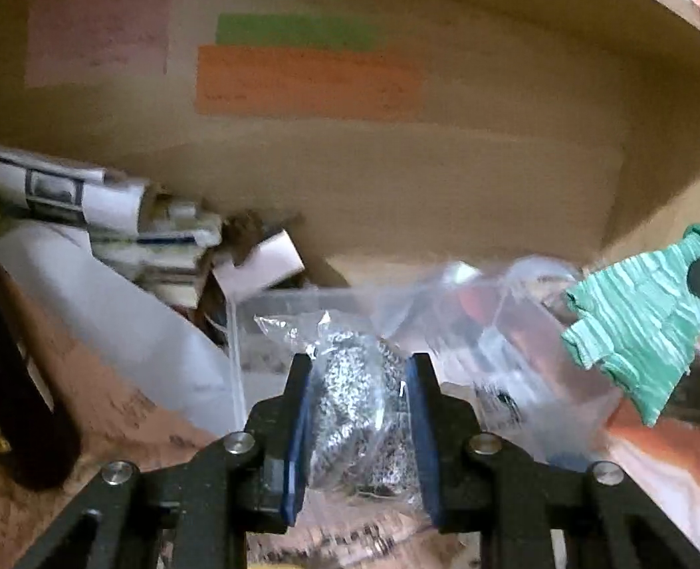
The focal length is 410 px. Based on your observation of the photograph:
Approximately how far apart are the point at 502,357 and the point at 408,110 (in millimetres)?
256

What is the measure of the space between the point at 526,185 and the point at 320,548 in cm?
41.9

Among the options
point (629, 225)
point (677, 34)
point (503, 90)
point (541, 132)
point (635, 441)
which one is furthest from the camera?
point (629, 225)

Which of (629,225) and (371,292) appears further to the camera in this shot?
(629,225)

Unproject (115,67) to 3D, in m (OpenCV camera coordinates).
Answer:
(-0.209, -0.186, 0.278)

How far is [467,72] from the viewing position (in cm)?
35.3

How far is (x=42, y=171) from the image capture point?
0.197 m

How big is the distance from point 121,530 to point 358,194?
37.3 centimetres

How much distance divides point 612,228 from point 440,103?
31.8 cm

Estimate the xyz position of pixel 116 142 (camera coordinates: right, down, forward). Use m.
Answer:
(-0.215, -0.126, 0.313)

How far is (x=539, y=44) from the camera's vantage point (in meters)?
0.345

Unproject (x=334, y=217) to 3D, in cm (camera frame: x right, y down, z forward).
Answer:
(-1.5, -6.7, 40.5)

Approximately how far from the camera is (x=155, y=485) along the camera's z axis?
0.072 metres

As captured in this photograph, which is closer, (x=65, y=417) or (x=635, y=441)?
(x=65, y=417)

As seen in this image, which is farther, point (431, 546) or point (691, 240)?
point (431, 546)

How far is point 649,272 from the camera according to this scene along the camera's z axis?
0.168 meters

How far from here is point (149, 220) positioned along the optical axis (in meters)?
0.285

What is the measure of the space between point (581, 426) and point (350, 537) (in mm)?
176

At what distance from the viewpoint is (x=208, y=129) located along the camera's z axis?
1.088 ft

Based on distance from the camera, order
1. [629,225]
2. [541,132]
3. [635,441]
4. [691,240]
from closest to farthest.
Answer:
[691,240] < [635,441] < [541,132] < [629,225]

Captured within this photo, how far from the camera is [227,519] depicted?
0.059 meters

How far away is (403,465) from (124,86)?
35.9 cm

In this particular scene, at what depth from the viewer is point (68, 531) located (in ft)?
0.167
